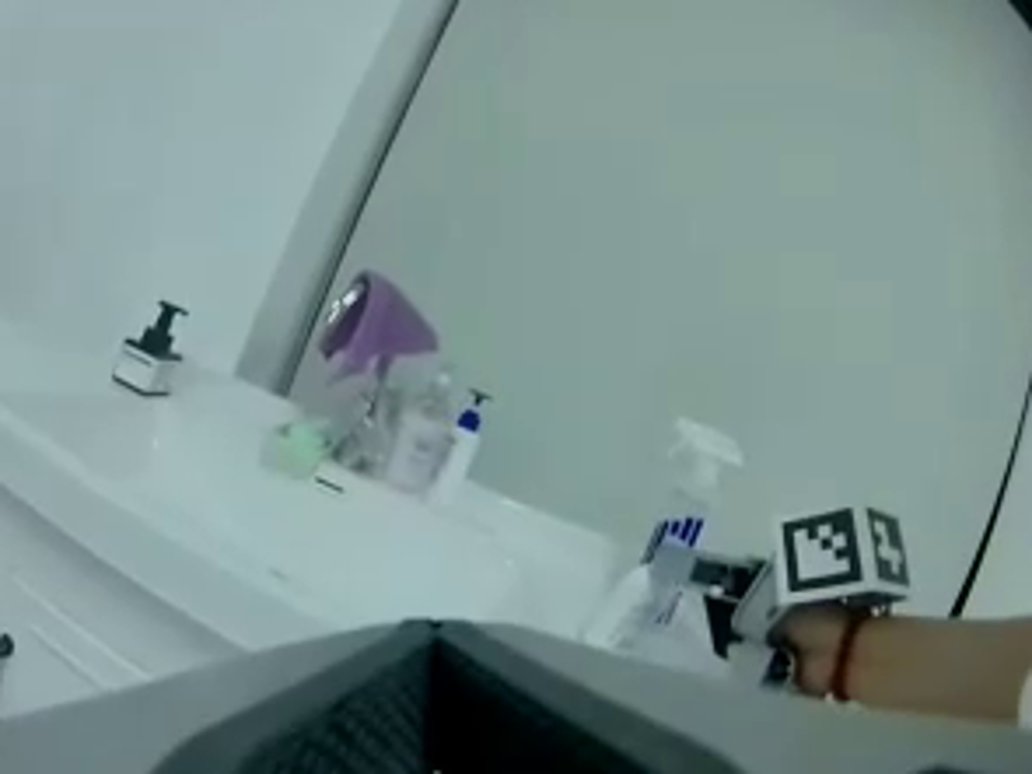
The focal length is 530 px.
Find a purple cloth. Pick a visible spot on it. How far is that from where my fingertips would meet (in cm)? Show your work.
Where the fingertips would meet: at (479, 607), depth ≈ 11.0 cm
Purple cloth: at (379, 323), depth ≈ 66.2 cm
Forward = object depth - fingertip depth = 66.2 - 11.0 = 55.2 cm
Right of the fingertips ≈ -8.9 cm
Down from the fingertips ≈ -10.5 cm
Straight-line distance = √(forward² + right² + down²) = √(55.2² + (-8.9)² + (-10.5)²) = 56.9 cm
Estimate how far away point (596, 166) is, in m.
0.993
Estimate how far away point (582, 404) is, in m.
0.966
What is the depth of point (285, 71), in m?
0.909
